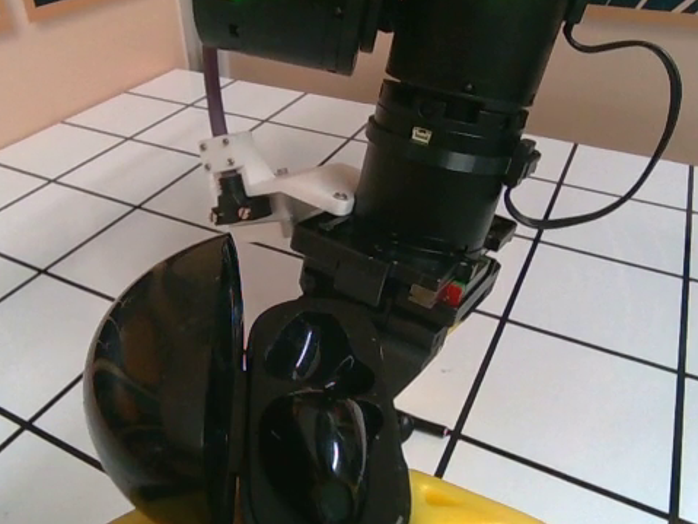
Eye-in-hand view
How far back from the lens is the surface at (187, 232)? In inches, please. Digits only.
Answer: 17
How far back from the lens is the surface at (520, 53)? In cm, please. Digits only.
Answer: 20
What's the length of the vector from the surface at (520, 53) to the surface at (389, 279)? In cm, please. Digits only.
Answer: 9
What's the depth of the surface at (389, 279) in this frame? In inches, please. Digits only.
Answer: 8
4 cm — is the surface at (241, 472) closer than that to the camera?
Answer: No
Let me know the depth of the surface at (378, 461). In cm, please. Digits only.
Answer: 7
